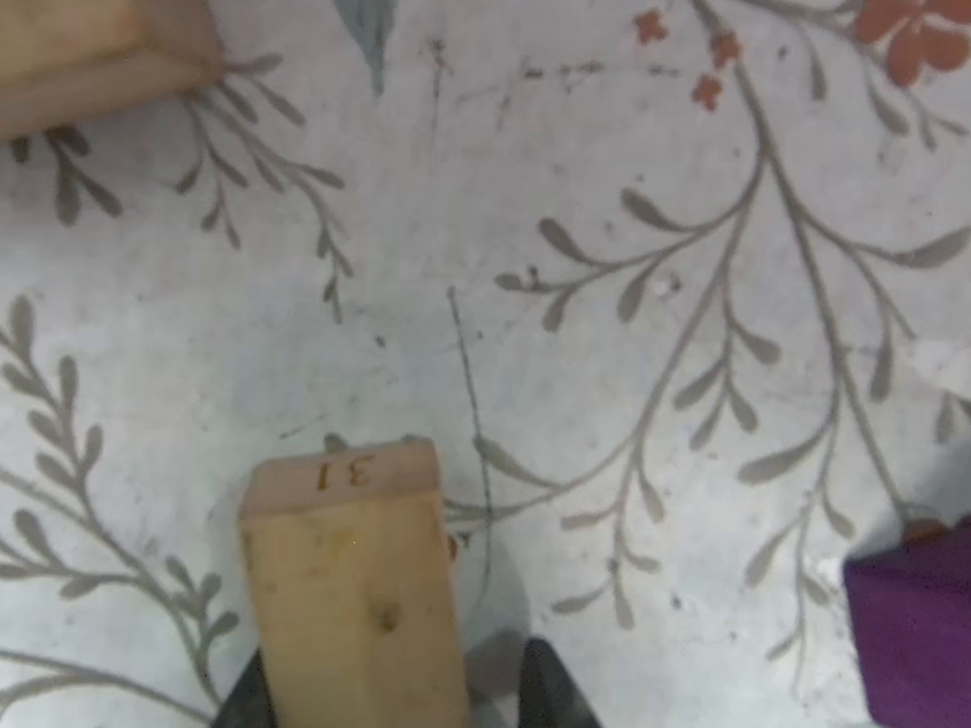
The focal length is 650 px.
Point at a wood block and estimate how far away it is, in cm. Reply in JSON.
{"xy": [339, 515], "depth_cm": 7.6}
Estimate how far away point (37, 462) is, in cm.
8.9
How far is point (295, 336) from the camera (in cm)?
8.7
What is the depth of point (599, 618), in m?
0.10
